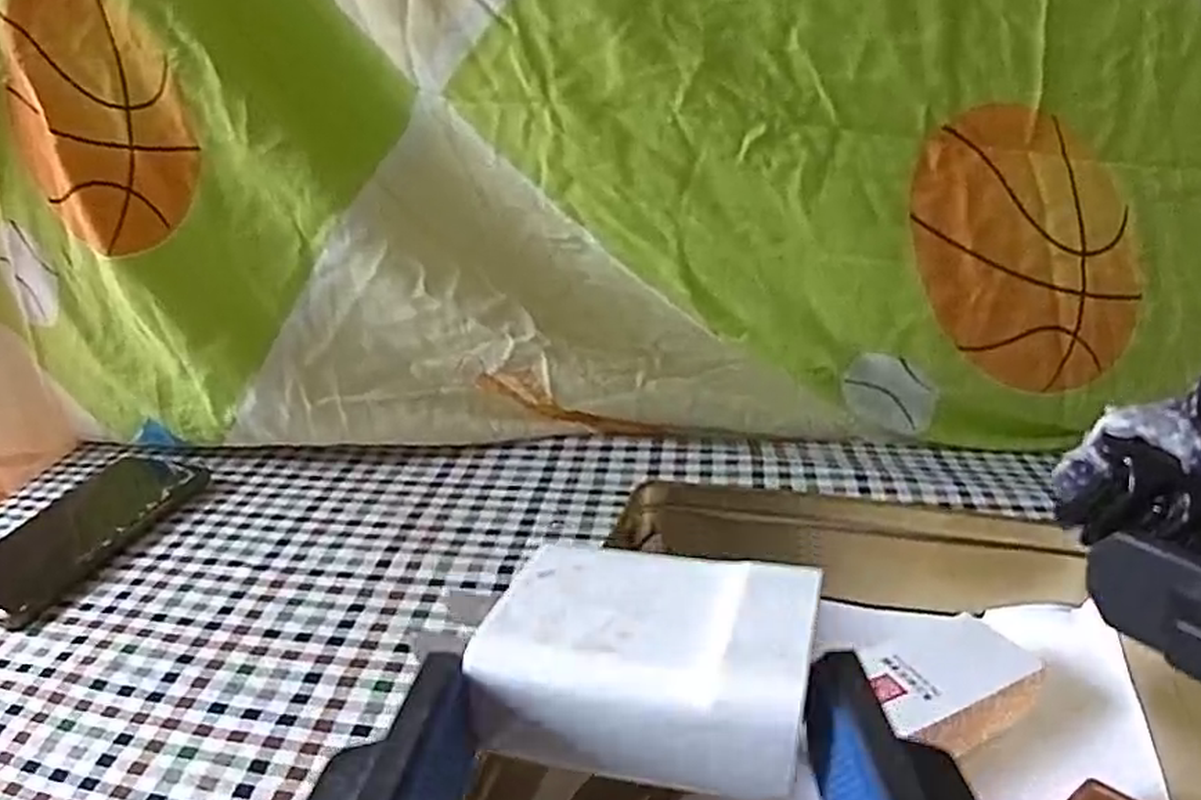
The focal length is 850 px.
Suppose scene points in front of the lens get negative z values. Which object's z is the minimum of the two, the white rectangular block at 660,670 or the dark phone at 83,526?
the dark phone
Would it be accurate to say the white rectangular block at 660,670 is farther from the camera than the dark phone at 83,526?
no
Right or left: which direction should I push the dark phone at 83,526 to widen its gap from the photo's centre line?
left
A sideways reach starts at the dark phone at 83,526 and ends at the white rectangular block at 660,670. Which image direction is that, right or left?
right
